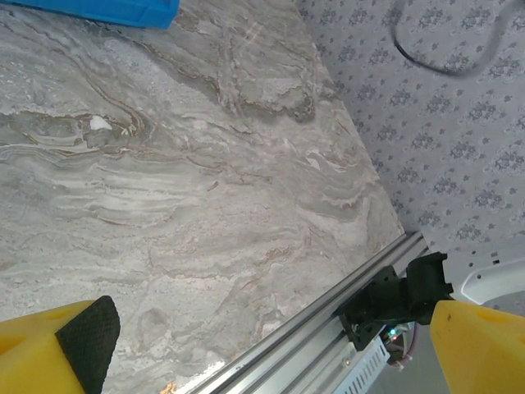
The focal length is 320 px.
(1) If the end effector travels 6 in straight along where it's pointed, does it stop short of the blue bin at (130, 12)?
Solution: yes
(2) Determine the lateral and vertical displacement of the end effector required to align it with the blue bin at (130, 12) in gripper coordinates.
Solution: Move the gripper 0.169 m left and 0.107 m up.
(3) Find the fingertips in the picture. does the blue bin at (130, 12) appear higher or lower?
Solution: In the picture, the blue bin at (130, 12) appears higher than the fingertips.
